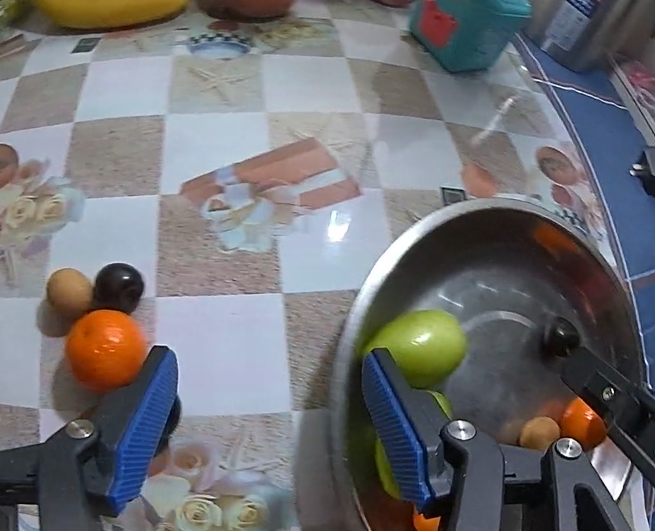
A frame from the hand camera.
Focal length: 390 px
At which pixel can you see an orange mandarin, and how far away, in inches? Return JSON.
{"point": [105, 348], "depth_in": 5.6}
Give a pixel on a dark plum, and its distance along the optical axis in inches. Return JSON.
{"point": [119, 288], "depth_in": 6.5}
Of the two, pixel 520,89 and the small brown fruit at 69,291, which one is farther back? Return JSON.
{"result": "pixel 520,89"}
